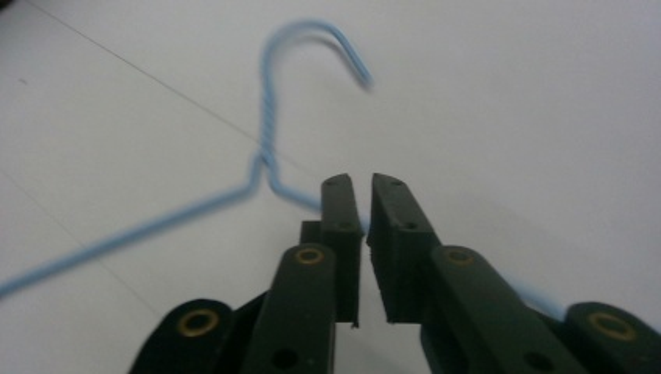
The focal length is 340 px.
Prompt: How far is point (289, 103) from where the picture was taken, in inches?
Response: Maybe 7.3 in.

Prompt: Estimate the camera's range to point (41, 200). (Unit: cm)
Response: Looks like 17.8 cm.

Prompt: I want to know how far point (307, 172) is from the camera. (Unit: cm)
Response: Approximately 16.9 cm.

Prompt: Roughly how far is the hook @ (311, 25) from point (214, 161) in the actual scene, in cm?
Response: I get 10.2 cm.

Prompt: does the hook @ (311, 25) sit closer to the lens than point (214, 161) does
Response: no

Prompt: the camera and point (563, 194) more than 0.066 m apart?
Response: yes

